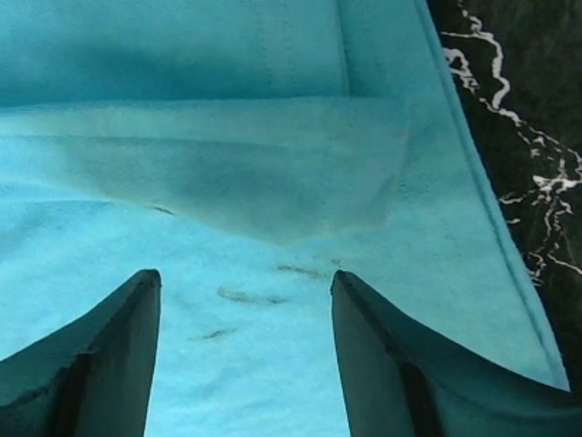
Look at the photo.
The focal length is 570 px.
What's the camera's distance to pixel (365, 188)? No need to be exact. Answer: 17 cm
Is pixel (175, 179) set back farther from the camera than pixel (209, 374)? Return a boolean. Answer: false
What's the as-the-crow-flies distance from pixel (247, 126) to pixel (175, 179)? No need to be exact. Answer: 3 cm
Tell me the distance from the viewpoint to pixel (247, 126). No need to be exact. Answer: 15 cm
